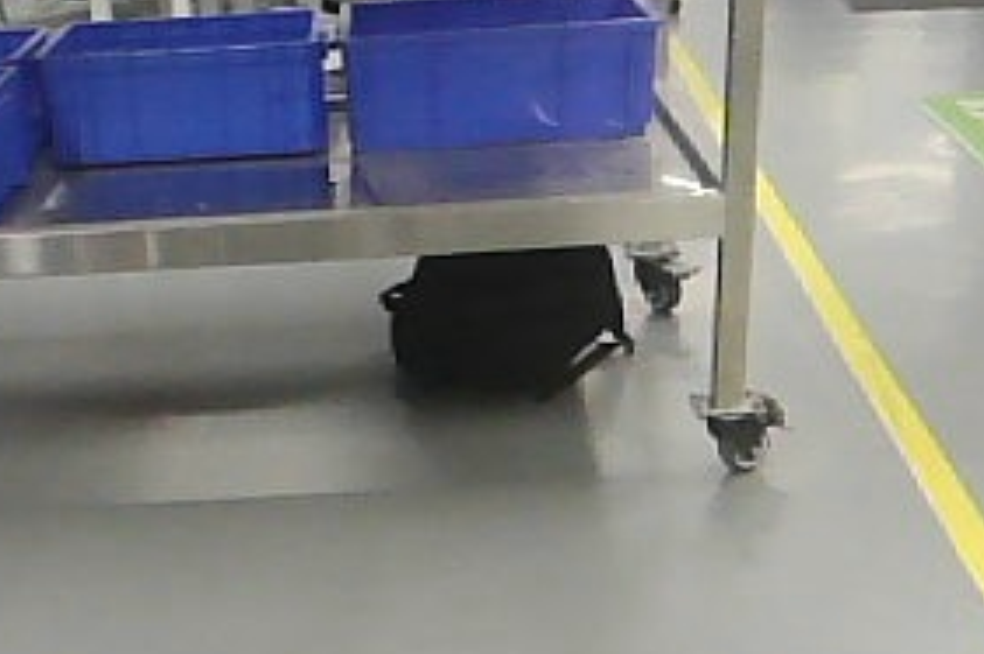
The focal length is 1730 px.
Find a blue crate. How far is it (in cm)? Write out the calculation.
Position in the image: (474, 71)
Endpoints: (347, 77), (655, 60)
Span in the image = √((655 - 347)² + (77 - 60)²) = 308 px
Physical span ≈ 42.3 cm
Depth = focal length × physical span / span in the image = 1730 × 42.3 / 308 = 237.6 cm
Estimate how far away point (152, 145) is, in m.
2.486
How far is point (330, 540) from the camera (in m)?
2.207
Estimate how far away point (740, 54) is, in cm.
209.1
